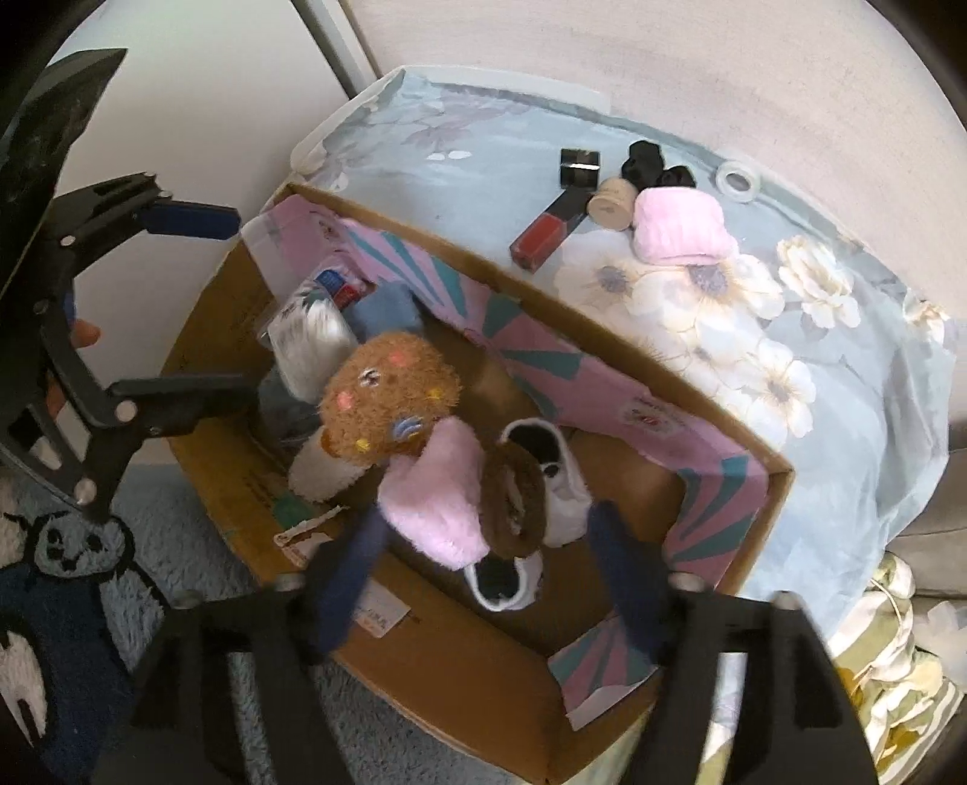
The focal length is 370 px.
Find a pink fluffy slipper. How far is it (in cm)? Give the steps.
Location: (428, 497)
Endpoints: (377, 497), (480, 492)
Span in the image = √((480 − 377)² + (497 − 492)²) = 103 px
Actual span ≈ 5.0 cm
Distance from the camera = focal length × actual span / span in the image = 370 × 5.0 / 103 = 18.0 cm
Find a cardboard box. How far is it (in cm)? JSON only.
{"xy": [468, 671], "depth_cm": 16.2}
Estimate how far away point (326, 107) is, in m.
0.30
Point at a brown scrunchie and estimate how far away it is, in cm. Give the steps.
Location: (508, 462)
Endpoints: (509, 442), (515, 557)
Span in the image = √((515 − 509)² + (557 − 442)²) = 115 px
Actual span ≈ 5.5 cm
Distance from the camera = focal length × actual span / span in the image = 370 × 5.5 / 115 = 17.7 cm
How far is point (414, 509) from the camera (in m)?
0.17
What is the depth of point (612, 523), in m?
0.10
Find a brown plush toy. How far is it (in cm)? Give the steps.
Location: (384, 401)
Endpoints: (341, 458), (431, 344)
Span in the image = √((431 − 341)² + (458 − 344)²) = 145 px
Actual span ≈ 7.5 cm
Distance from the camera = focal length × actual span / span in the image = 370 × 7.5 / 145 = 19.1 cm
